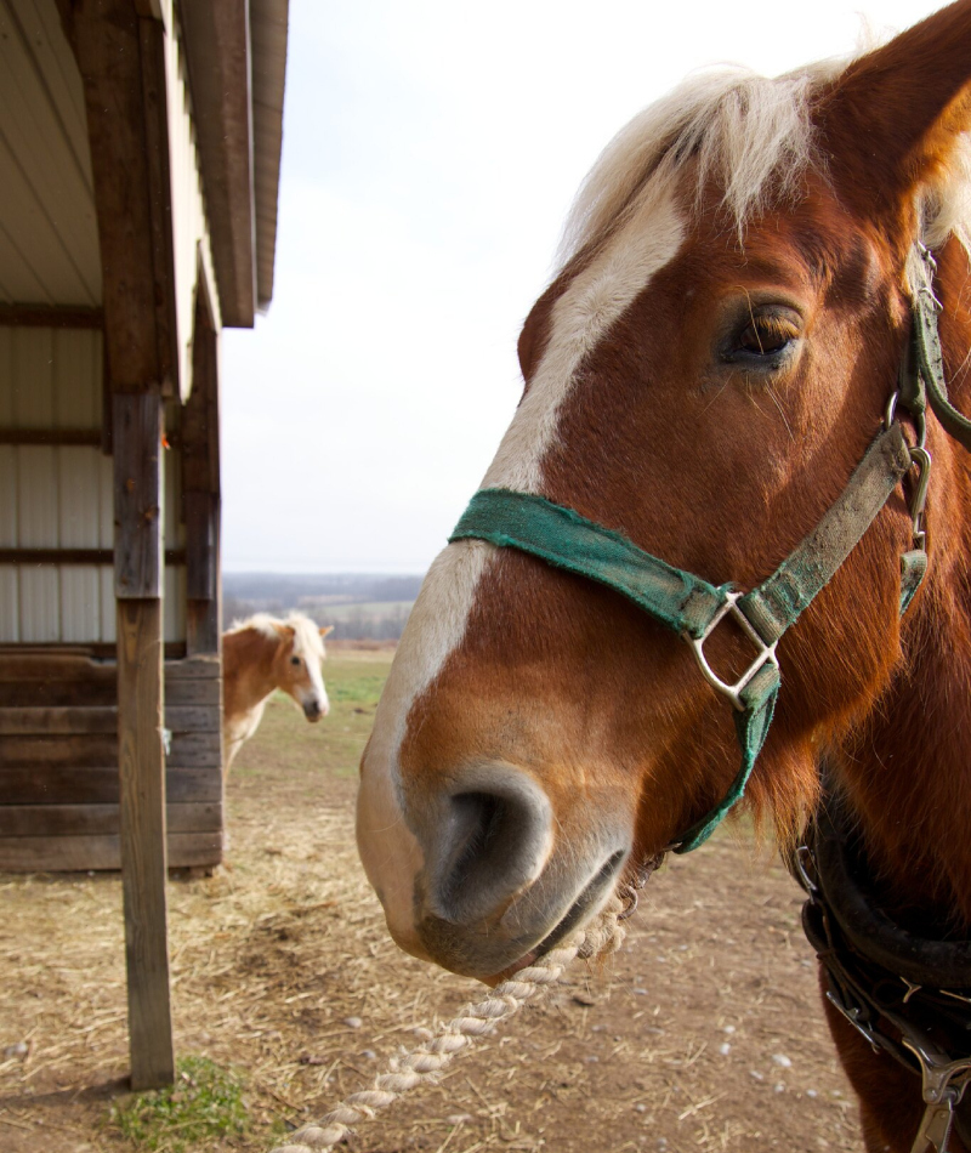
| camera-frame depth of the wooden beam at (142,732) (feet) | 8.8 |
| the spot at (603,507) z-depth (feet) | 3.9 |
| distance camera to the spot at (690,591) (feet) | 3.8 |
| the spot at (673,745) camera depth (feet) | 4.0 |
